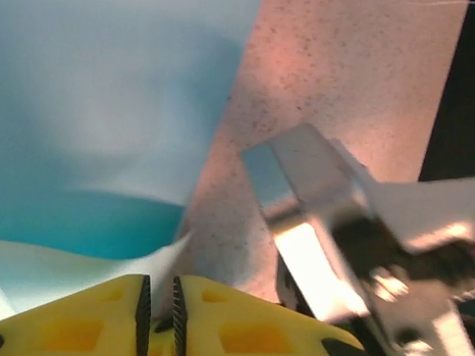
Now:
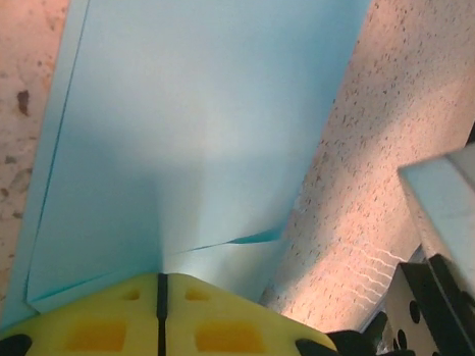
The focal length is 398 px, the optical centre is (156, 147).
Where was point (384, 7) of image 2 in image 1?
[282, 33]
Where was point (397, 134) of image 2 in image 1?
hidden
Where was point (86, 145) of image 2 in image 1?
out of view
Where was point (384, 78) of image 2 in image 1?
[295, 95]
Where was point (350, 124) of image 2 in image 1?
[262, 131]
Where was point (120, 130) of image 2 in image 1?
[26, 92]
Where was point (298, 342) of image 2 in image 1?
on the gripper
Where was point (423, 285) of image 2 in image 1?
moved
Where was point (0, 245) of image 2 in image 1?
out of view
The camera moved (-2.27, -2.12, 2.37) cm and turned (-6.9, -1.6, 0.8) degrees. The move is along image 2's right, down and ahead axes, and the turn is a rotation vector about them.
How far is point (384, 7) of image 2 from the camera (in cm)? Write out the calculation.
In image 1: (282, 33)
Lens distortion: small
Corrected for the turn = (282, 33) rotated by (6.9, 1.6, -0.8) degrees = (298, -24)
Shift in x = 298 - 384 = -86 px
Pixels from centre = 298 - 156 = 142 px
Depth = (focal length * move right - pixels from centre * move ahead) / shift = (398 * (-2.27) - 142 * 2.37) / (-86) = (-903.46 - 336.54) / (-86) = -1240 / (-86) = 14.4 cm
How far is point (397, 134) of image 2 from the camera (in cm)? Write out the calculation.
In image 1: hidden, so can't triangulate
Depth by eye ~ 21.4 cm
